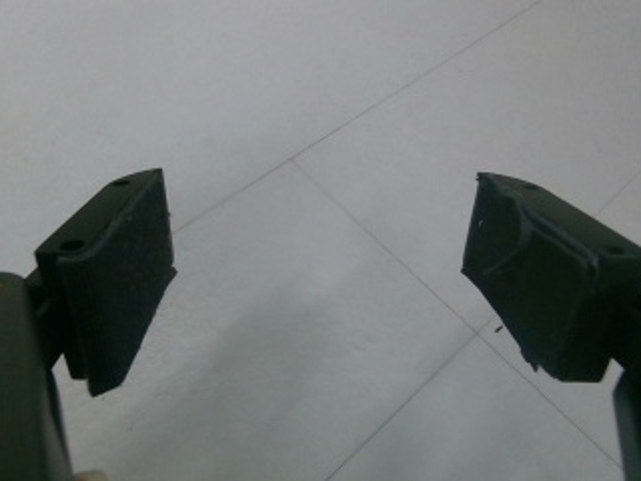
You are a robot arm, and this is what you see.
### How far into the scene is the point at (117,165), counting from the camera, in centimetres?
about 16.6 centimetres

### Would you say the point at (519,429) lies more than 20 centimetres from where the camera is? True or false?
false

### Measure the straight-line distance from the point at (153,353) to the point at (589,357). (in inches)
about 4.4 inches

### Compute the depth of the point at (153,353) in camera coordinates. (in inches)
about 5.1 inches

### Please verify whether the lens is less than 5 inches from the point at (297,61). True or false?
false

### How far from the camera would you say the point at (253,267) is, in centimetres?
about 14.7 centimetres

